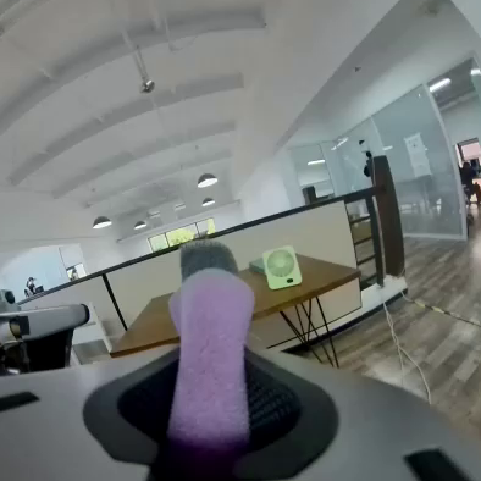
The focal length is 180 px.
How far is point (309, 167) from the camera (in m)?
3.772
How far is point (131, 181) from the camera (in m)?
5.217
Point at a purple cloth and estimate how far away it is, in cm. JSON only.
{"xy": [209, 354], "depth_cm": 7.3}
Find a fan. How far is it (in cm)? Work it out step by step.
Position in the image: (280, 266)
Edge pixels: (264, 273), (298, 263)
Span in pixels = sqrt((298 - 264)^2 + (273 - 263)^2) = 35 px
True span: about 14.4 cm
Depth = focal length * true span / span in pixels = 180 * 14.4 / 35 = 74.1 cm
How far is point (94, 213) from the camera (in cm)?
553.6
